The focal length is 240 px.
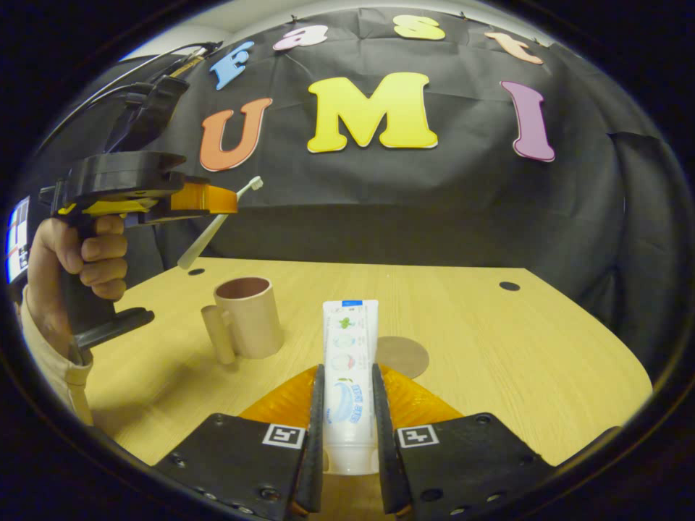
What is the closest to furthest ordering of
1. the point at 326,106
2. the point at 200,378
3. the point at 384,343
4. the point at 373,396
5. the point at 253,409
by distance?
the point at 253,409, the point at 373,396, the point at 200,378, the point at 384,343, the point at 326,106

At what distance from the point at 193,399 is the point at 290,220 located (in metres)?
0.573

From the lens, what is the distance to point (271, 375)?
9.32 inches

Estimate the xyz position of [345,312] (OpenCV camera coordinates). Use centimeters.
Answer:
(-0.1, 4.1, 15.6)

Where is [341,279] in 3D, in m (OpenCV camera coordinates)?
(-0.015, 0.052, 0.552)

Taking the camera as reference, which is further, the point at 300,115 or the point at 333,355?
the point at 300,115

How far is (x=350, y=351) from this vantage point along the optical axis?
0.437 ft

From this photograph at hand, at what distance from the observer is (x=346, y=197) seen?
60.7 centimetres

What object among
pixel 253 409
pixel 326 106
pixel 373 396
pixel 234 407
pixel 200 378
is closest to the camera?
pixel 253 409

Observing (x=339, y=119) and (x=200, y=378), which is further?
(x=339, y=119)

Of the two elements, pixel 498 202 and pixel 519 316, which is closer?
pixel 519 316

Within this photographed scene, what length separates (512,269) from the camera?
22.25 inches

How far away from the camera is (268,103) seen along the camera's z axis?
0.595 m

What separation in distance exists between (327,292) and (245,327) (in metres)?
0.244

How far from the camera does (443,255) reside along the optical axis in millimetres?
611

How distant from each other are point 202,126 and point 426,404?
43.72 inches

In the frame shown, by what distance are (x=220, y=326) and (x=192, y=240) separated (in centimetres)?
73.3

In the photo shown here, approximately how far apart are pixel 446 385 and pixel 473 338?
11.6 centimetres

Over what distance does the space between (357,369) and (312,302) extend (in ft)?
1.045

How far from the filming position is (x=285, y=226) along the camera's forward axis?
665mm

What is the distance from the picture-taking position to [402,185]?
1.851 feet

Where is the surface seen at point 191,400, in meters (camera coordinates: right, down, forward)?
(-0.183, 0.181, 0.172)

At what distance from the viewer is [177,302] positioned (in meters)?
0.404
